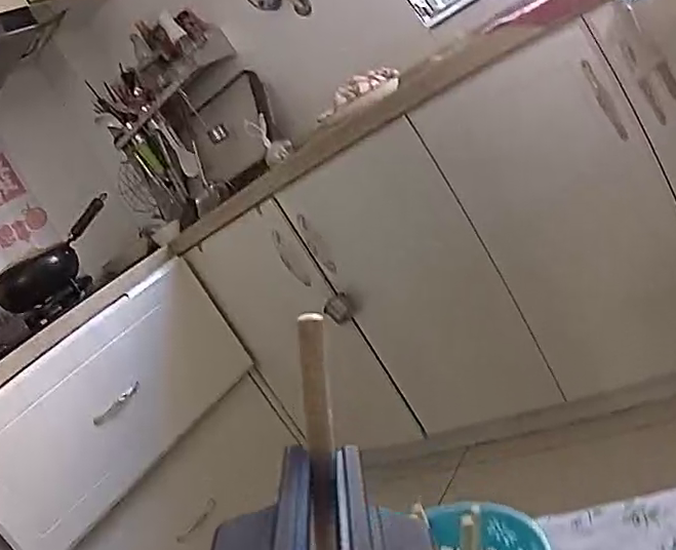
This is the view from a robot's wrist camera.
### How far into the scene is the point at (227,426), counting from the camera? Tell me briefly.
Close to 1.50 m.

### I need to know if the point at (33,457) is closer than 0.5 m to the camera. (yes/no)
no

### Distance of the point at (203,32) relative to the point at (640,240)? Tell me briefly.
The distance is about 1.39 m.

